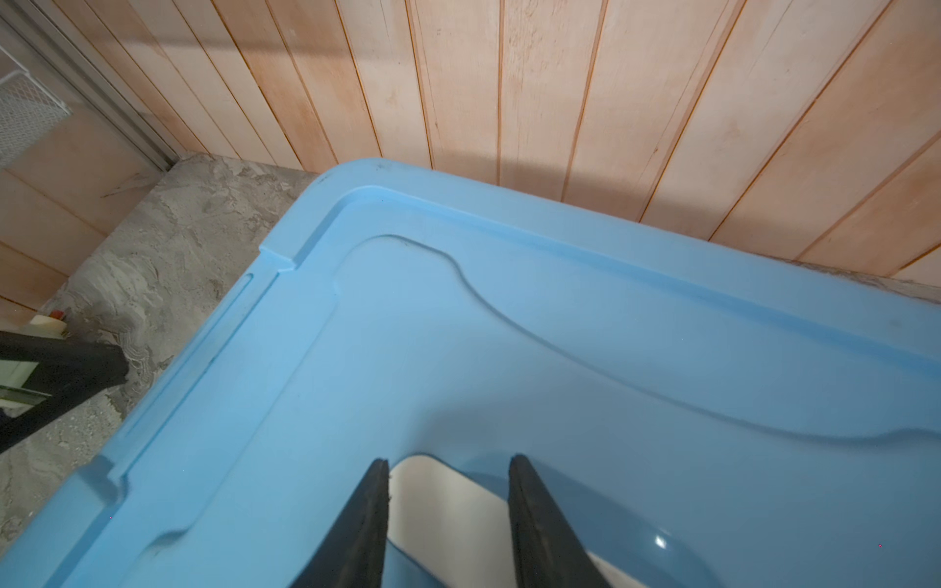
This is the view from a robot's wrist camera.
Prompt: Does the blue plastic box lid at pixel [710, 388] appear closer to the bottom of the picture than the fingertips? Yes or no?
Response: no

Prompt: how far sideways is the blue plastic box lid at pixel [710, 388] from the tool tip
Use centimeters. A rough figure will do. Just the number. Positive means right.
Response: +9

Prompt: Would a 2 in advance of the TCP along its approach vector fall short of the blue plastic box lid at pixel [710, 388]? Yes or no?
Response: no

